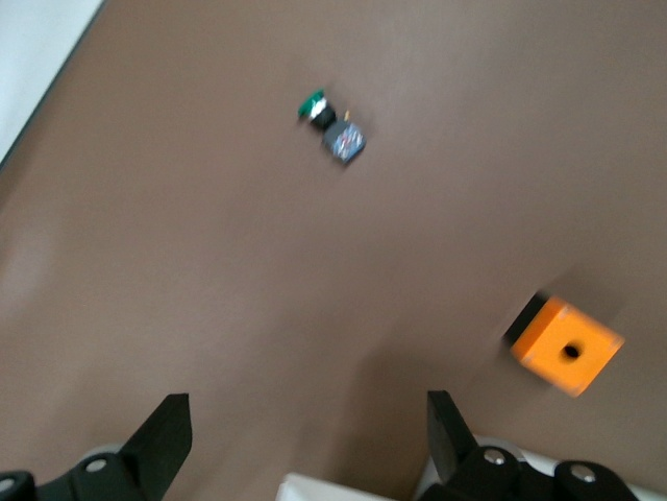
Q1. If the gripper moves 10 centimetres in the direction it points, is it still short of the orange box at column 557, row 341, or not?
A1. yep

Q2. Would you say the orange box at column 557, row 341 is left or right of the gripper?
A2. right

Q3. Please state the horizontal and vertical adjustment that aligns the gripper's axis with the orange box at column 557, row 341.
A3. 25.1 centimetres to the right; 6.7 centimetres down

